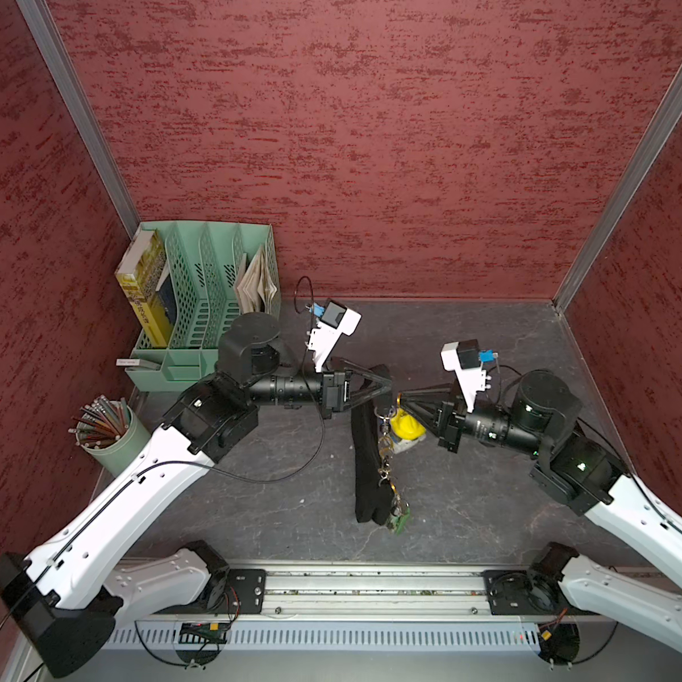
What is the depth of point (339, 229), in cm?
108.2
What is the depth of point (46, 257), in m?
0.77
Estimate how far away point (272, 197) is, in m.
1.00
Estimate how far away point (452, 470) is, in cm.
90.8
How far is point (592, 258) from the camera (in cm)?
112.3
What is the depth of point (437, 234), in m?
1.09
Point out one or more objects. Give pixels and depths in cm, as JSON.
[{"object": "yellow book", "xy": [137, 274], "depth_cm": 92.2}]
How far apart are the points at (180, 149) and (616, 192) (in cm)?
101.6
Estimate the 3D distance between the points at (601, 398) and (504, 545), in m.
0.52
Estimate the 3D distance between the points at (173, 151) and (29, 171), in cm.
28.8
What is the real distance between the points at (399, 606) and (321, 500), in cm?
23.9
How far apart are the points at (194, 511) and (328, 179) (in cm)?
79.0
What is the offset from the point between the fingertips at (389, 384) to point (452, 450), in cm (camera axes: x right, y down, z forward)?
8.5, 8.9, -1.0
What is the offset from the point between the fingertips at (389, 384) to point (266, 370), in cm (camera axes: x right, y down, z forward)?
-15.4, -2.5, -7.7
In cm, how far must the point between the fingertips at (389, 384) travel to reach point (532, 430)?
18.8
